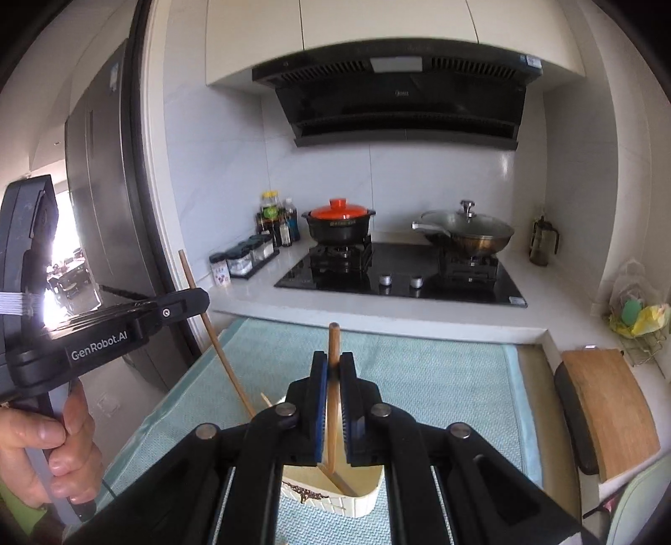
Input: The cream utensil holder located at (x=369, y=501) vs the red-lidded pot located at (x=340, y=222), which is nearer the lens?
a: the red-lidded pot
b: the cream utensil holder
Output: b
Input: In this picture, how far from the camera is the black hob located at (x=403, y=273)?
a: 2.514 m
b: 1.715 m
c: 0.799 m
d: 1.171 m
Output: c
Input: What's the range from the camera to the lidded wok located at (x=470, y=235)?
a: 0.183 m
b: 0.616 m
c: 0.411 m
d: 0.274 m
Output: b
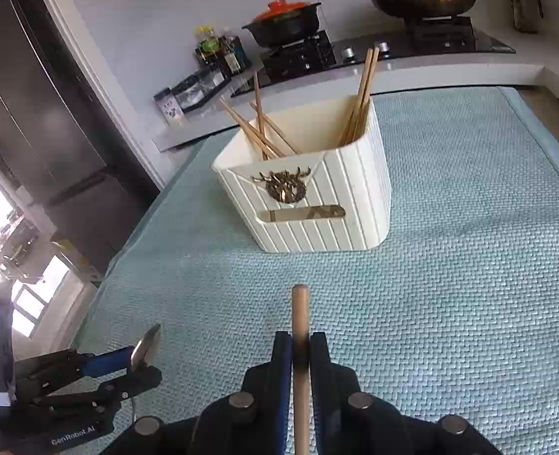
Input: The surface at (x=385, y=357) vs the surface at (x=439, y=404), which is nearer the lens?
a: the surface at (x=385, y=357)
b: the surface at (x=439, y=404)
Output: b
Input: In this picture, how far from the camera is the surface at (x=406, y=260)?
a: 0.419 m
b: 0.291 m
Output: b
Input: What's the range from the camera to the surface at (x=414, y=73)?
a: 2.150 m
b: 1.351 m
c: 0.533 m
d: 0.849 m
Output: c
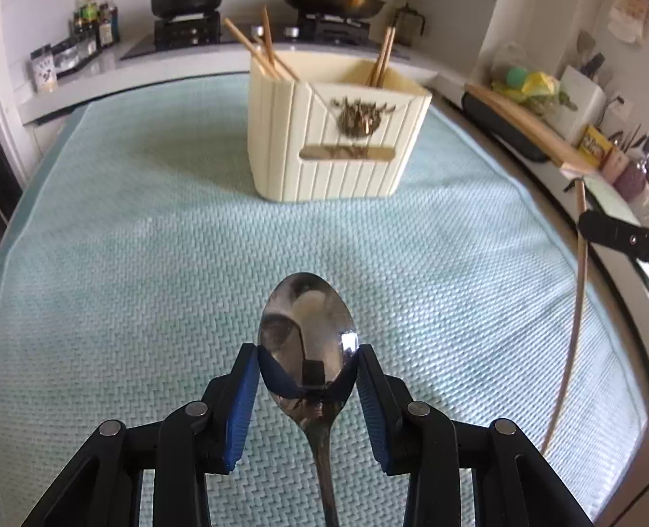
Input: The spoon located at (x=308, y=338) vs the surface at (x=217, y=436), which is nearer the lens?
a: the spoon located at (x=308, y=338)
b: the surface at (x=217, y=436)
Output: b
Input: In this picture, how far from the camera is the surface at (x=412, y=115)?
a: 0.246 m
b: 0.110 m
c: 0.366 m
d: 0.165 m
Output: a
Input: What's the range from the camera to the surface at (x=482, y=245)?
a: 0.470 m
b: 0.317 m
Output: b
